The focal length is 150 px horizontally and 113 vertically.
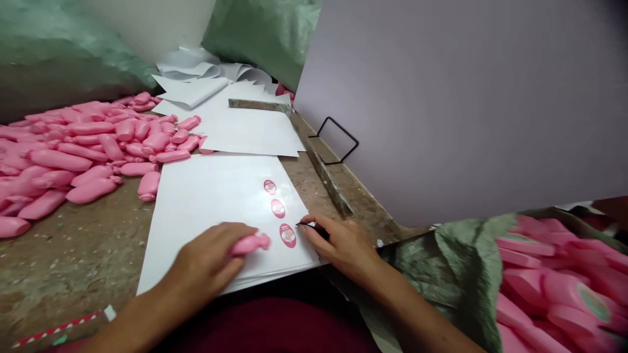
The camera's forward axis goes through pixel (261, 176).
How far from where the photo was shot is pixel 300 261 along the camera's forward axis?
23.2cm

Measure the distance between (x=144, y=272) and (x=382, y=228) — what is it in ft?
1.346

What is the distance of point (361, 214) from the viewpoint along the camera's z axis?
0.312 meters

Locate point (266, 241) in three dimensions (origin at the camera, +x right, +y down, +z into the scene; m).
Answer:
(0.006, 0.111, 0.196)

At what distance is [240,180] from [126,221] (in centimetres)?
23.4

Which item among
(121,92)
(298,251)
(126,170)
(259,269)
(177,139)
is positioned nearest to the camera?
(259,269)

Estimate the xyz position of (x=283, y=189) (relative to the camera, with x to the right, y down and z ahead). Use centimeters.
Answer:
(4.5, 3.7, 32.0)

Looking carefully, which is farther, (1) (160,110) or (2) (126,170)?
(1) (160,110)

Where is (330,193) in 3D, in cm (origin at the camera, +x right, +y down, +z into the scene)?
(15.1, 4.9, 33.3)

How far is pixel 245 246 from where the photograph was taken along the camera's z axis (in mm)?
183

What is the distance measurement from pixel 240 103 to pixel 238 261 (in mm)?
605

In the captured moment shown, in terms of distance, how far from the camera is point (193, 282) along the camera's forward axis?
0.486 feet

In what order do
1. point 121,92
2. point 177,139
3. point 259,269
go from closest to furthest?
point 259,269 → point 177,139 → point 121,92

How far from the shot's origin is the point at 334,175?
37.9cm

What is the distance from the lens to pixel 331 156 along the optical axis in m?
0.419

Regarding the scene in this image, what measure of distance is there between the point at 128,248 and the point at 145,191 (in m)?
0.130

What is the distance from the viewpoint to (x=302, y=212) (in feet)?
0.971

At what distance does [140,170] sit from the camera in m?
0.339

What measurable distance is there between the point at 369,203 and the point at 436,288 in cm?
18.6

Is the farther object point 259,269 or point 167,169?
point 167,169

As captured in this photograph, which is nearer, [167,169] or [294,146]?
[167,169]

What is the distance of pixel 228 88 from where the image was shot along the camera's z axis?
0.610m

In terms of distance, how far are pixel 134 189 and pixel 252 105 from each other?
1.624ft
